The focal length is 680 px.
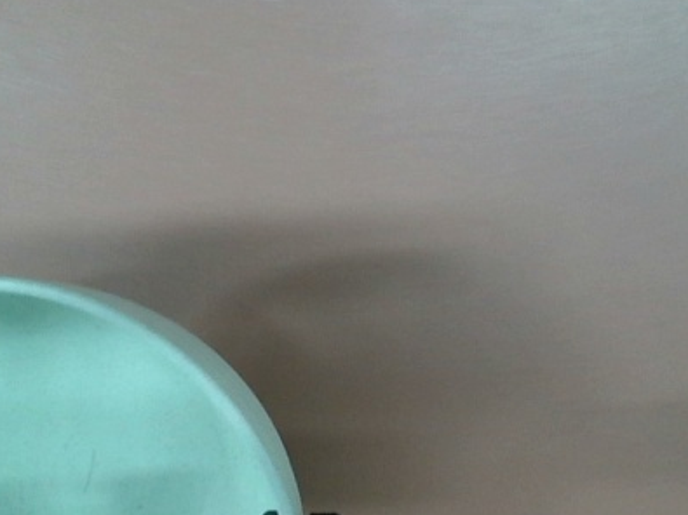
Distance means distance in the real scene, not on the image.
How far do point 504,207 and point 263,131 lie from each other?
0.277 feet

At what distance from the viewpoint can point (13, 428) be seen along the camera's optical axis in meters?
0.184

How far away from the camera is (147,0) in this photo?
224 mm

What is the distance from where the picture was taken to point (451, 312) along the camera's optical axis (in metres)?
0.235

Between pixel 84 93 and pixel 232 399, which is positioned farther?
pixel 84 93

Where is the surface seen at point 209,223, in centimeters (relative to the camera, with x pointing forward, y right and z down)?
(23.7, -4.7, -1.2)

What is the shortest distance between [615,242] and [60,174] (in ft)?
0.632

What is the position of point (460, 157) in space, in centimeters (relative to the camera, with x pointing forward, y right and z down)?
(22.5, 3.9, -3.3)

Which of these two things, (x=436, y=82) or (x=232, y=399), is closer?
(x=232, y=399)

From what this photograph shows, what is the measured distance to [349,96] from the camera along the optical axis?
0.737 feet

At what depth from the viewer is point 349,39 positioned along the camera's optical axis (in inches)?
8.70

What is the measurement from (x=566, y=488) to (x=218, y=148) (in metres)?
0.175

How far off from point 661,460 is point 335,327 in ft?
0.418

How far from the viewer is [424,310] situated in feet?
0.775

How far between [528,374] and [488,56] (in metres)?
0.109

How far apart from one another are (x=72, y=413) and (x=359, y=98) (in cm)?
13.1

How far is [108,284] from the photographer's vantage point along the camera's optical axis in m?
0.245

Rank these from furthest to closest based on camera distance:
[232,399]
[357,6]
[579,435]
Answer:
[579,435] → [357,6] → [232,399]

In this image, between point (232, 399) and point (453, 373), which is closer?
point (232, 399)

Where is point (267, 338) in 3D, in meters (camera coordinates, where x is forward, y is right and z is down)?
(0.244, -0.028, 0.030)

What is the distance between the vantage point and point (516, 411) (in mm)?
240

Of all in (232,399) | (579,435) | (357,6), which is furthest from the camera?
(579,435)

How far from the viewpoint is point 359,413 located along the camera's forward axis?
24.6 cm
